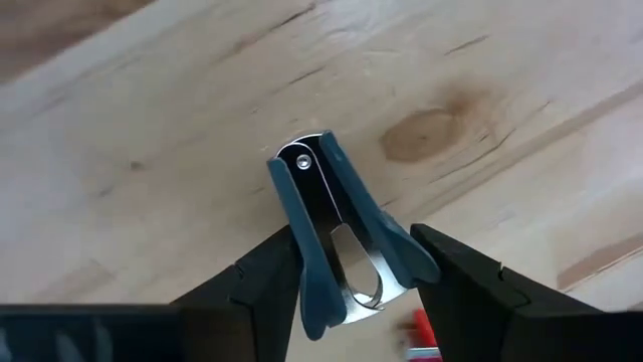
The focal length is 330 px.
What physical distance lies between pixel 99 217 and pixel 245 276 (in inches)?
2.07

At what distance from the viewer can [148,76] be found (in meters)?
0.077

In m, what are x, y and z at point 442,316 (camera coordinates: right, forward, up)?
(0.028, 0.077, -0.032)

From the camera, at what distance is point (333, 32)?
81 mm

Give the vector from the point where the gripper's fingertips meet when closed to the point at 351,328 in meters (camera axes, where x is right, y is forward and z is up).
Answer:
(0.001, 0.023, -0.040)

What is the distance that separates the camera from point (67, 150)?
0.264 feet

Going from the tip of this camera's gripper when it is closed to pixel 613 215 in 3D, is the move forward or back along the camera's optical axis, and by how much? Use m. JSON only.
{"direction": "forward", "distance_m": 0.025}

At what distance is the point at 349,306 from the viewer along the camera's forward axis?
0.085 meters

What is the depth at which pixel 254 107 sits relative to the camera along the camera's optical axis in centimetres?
8.6

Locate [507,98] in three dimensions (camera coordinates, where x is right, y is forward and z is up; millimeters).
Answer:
(57, 100, 27)

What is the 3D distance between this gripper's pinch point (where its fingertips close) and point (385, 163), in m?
0.028

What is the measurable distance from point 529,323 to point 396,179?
61mm

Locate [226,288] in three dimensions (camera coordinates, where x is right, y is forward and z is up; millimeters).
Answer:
(-19, 62, -20)

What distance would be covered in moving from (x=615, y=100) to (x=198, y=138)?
0.135 metres

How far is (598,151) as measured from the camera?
4.62 inches

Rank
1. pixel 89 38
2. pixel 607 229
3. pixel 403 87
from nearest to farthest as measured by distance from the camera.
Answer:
1. pixel 89 38
2. pixel 403 87
3. pixel 607 229

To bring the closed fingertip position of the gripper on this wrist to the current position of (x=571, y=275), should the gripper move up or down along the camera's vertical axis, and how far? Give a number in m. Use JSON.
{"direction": "down", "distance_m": 0.023}

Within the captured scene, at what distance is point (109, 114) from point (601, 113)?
0.151 metres

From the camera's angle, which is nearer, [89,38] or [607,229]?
[89,38]

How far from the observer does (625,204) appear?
0.133 m

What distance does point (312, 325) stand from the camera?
3.20 inches

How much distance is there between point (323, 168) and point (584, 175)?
10.4cm

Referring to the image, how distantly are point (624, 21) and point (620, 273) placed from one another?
4.75 inches

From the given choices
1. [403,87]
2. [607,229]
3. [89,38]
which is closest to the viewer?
[89,38]

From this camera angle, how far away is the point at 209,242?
10.1 cm

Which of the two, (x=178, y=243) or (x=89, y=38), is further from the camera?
(x=178, y=243)
